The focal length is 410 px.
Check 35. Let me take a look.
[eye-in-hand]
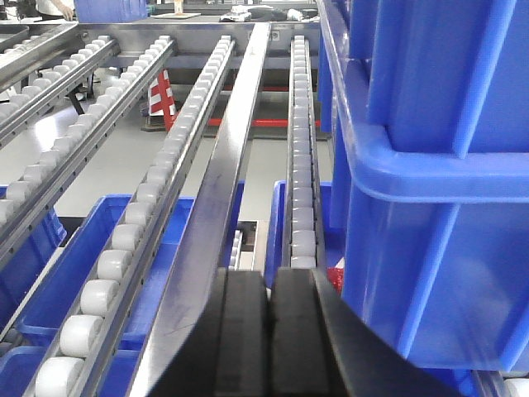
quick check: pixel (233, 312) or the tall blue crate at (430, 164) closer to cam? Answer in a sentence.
In the comparison between pixel (233, 312) and the tall blue crate at (430, 164), the closer to the camera is pixel (233, 312).
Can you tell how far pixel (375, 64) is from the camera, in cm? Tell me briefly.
Pixel (375, 64) appears at a camera distance of 20 centimeters.
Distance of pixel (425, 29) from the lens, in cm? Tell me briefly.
Measured from the camera, pixel (425, 29) is 17 centimeters away.
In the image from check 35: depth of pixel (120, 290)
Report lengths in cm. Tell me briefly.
The depth of pixel (120, 290) is 37 centimeters.
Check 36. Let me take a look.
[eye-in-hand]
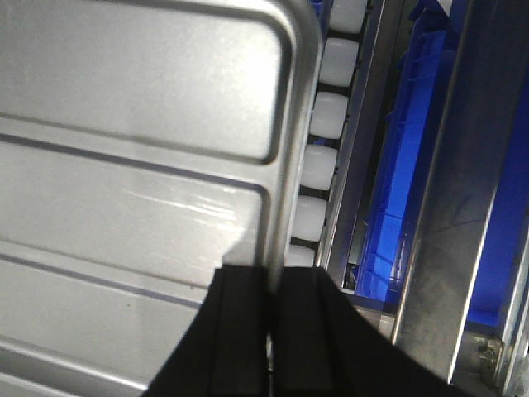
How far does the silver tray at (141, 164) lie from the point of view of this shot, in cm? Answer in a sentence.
Relative to the camera, the silver tray at (141, 164) sits at a depth of 13 centimeters.
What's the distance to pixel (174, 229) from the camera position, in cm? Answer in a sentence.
From the viewpoint of this photo, pixel (174, 229) is 13 centimeters away.
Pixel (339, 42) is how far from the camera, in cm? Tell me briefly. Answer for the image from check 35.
From the lens, pixel (339, 42) is about 34 centimeters away.
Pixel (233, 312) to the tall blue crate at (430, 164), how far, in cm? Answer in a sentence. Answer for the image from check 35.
The tall blue crate at (430, 164) lies at a distance from pixel (233, 312) of about 12 centimeters.
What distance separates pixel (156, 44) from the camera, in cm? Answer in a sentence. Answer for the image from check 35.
As far as I can tell, pixel (156, 44) is 92 centimeters from the camera.
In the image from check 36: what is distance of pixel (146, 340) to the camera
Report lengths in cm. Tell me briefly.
The scene depth at pixel (146, 340) is 14 centimeters.
